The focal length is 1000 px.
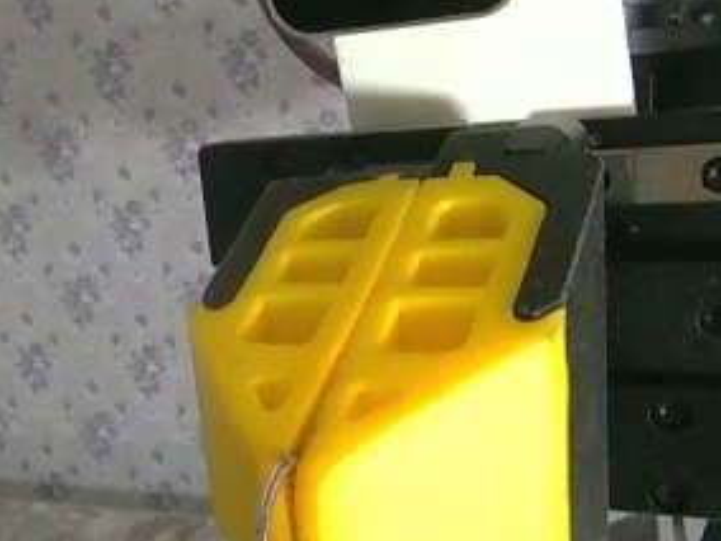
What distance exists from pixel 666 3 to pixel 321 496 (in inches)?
6.62

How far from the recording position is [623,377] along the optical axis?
0.570ft

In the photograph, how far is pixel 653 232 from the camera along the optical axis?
6.81 inches

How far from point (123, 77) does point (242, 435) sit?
74.4 cm

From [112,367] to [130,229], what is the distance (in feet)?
0.42

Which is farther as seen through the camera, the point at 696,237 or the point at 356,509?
the point at 696,237

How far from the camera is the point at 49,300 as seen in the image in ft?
2.88

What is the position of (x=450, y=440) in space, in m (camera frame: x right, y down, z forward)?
(0.010, 0.019, 0.110)

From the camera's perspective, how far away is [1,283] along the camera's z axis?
0.88 metres

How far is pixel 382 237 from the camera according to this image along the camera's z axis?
0.14 meters

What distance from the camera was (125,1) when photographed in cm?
79.6

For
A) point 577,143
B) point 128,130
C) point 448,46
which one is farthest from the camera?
point 128,130

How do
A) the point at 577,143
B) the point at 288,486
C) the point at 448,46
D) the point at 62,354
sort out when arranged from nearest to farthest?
the point at 288,486, the point at 577,143, the point at 448,46, the point at 62,354

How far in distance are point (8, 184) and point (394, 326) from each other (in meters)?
0.80

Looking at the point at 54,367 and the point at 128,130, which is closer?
the point at 128,130

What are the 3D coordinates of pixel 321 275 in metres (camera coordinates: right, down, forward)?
(-0.006, 0.001, 0.140)

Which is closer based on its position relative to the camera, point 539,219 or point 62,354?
point 539,219

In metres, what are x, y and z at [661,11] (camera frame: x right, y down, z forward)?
(0.065, -0.057, 0.232)

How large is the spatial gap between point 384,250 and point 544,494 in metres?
0.04

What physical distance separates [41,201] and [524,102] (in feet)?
2.40

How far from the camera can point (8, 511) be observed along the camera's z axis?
0.81 metres

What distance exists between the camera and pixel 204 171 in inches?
7.24

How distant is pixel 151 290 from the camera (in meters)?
0.85
